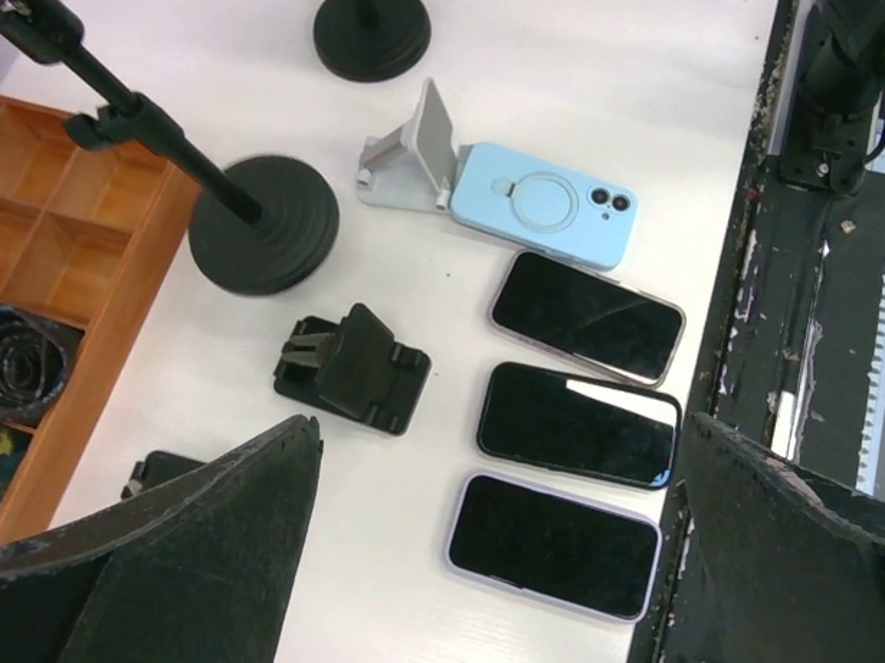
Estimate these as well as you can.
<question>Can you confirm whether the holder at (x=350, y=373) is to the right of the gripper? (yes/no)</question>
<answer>No</answer>
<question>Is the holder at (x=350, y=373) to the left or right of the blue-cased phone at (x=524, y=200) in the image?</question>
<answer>Left</answer>
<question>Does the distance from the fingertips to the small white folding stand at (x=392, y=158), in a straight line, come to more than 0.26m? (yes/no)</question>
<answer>Yes</answer>
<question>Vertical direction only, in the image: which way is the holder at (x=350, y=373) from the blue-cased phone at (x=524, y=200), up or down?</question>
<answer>Down</answer>
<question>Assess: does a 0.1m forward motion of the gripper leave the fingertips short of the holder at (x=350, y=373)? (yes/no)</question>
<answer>Yes</answer>
